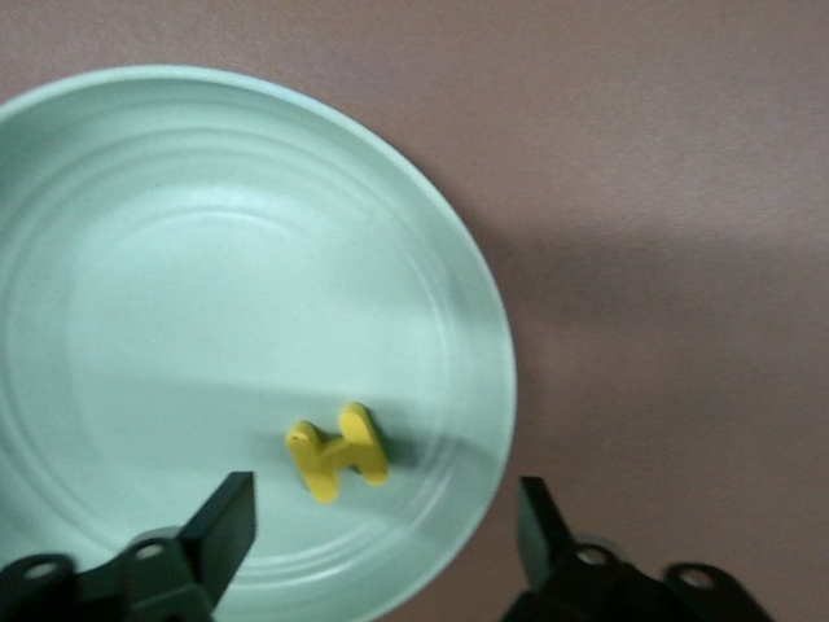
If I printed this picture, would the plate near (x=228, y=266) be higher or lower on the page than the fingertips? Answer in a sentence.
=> In the picture, the plate near (x=228, y=266) appears higher than the fingertips.
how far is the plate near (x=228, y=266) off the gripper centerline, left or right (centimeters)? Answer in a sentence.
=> The horizontal offset in the image from the tool tip to the plate near (x=228, y=266) is 5.4 cm left.
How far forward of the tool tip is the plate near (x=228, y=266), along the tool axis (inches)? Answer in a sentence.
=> The remaining forward travel before the fingers are even with the plate near (x=228, y=266) is 0.5 in.
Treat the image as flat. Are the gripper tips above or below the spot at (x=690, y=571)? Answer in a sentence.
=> In the image, the gripper tips are above the spot at (x=690, y=571).
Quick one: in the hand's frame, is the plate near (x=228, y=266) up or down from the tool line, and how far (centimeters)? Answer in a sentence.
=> In the gripper frame, the vertical correction needed to align with the plate near (x=228, y=266) is 7.8 cm up.
